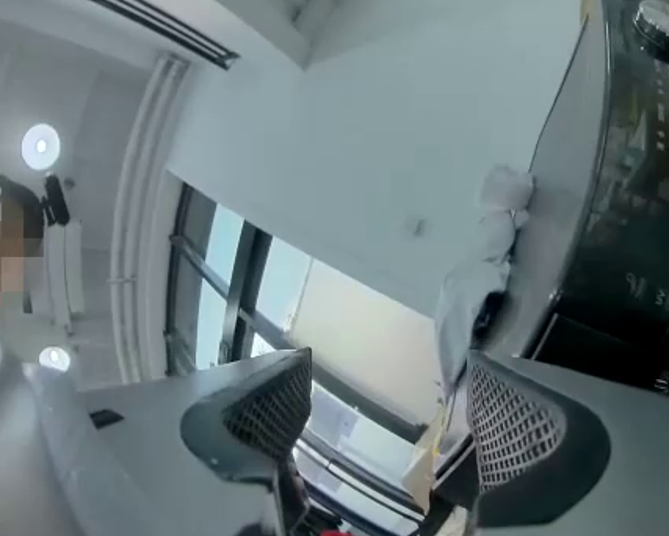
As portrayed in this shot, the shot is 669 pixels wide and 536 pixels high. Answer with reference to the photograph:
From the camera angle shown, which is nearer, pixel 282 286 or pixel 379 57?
pixel 379 57

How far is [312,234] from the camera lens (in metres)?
1.410

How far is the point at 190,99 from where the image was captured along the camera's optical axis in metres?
2.493

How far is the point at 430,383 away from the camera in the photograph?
55.31 inches

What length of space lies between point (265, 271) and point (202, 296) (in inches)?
48.52

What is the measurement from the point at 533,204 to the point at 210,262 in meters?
3.031

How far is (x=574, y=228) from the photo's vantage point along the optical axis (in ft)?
0.348

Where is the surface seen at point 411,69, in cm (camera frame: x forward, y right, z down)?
(98.0, 36.8, -107.8)

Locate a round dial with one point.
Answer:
(665, 28)

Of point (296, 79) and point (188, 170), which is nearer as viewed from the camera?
point (296, 79)

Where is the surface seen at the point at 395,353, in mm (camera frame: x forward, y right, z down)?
(1526, 390, 581)

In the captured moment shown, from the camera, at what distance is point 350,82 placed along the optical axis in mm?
1197

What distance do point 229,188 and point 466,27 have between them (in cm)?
201.3

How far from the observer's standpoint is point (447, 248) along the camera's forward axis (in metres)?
0.982

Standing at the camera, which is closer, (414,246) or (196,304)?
(414,246)

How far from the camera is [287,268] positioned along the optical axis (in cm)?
203.2

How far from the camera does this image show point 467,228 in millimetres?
920

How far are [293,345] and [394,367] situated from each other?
90.0cm
